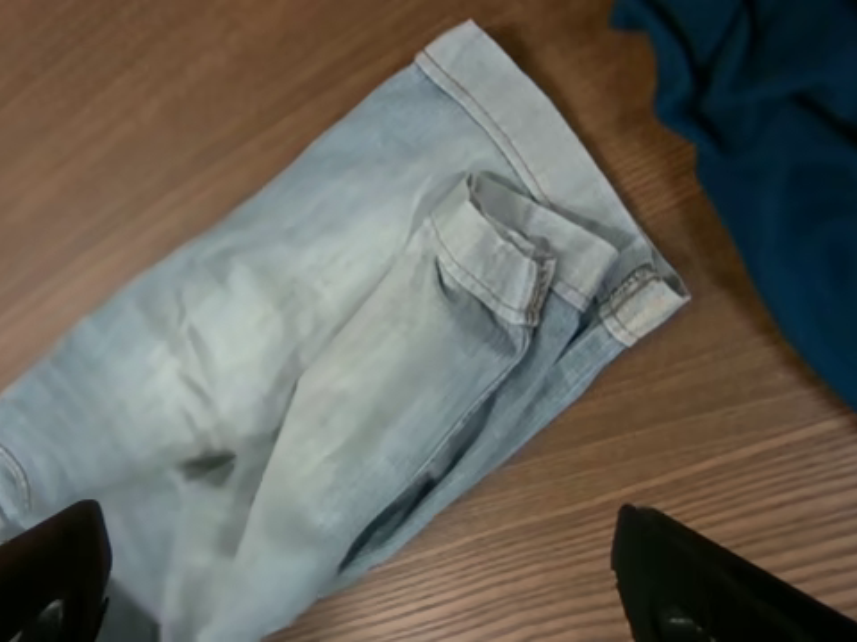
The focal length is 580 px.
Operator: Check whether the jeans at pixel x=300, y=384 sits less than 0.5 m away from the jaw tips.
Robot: yes
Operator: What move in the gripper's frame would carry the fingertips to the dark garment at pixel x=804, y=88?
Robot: right 0.162 m / up 0.061 m / forward 0.164 m
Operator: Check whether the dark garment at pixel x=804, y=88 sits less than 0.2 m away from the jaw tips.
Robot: no
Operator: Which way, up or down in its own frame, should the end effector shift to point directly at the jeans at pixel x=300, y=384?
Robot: down
